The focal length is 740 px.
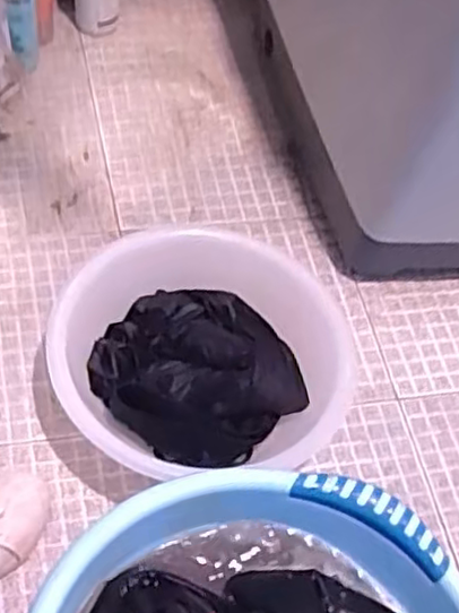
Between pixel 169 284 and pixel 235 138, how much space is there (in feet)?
1.08

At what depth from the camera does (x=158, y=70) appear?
1.20m

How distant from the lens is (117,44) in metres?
1.21

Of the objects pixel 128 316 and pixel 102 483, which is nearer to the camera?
pixel 102 483

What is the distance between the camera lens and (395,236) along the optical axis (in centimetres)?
96.6

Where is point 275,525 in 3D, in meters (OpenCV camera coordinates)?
(0.045, 0.208, 0.688)

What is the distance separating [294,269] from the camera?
90.5cm

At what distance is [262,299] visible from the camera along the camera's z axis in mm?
916

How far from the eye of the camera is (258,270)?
908 millimetres

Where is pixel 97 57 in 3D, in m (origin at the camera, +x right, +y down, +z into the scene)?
(-0.203, -0.361, 1.194)

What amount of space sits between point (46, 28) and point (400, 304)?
67.5 centimetres

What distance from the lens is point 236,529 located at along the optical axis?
67.8cm

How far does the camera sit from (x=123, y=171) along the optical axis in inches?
42.25

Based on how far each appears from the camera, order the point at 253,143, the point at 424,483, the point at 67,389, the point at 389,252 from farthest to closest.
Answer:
the point at 253,143 > the point at 389,252 > the point at 424,483 > the point at 67,389

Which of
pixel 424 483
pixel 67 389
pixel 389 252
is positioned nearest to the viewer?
pixel 67 389

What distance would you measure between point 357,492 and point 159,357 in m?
0.29

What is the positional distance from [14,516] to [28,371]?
0.20 metres

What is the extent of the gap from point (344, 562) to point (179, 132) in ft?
2.23

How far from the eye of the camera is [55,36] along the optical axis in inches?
47.62

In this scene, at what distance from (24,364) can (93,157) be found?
1.162 feet

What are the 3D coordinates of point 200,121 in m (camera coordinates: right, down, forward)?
(-0.048, -0.258, 1.161)

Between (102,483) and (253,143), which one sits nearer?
(102,483)

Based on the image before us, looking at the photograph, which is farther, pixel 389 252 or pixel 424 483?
pixel 389 252
